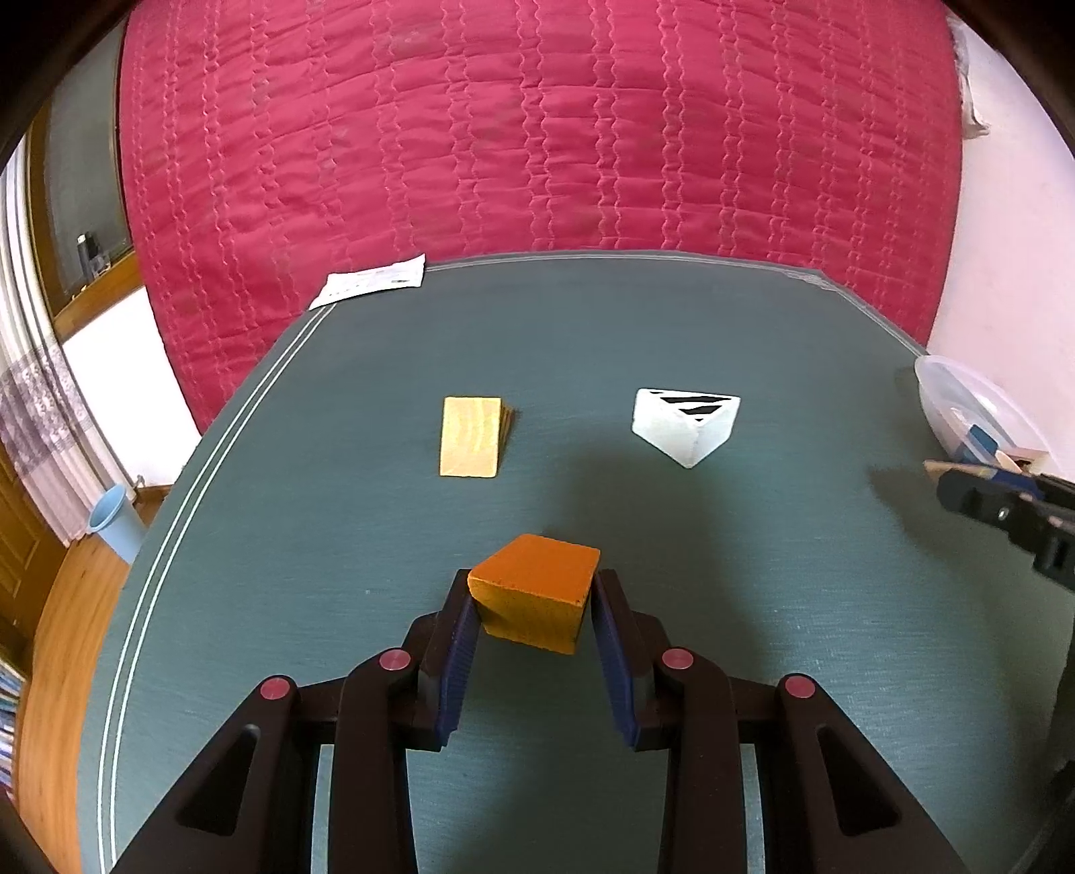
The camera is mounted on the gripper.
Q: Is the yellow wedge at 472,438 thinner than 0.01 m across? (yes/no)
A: No.
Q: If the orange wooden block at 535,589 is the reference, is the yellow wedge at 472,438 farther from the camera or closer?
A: farther
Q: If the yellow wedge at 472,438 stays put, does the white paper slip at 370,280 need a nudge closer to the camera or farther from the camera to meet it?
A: closer
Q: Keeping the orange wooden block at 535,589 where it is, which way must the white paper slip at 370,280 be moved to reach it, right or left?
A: right
